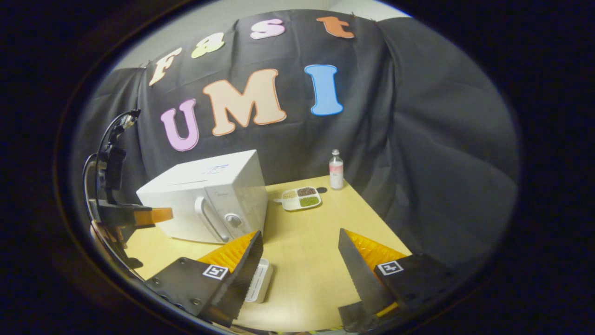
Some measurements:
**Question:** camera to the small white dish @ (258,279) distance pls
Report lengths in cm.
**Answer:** 25.6

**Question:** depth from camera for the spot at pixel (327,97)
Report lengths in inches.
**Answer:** 23.5

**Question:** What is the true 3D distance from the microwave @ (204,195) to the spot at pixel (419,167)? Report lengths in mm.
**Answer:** 841

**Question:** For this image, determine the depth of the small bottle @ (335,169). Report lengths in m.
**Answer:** 0.579

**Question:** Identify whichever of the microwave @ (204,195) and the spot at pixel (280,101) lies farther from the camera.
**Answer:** spot at pixel (280,101)

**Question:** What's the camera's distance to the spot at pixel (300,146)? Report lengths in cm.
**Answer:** 69.2

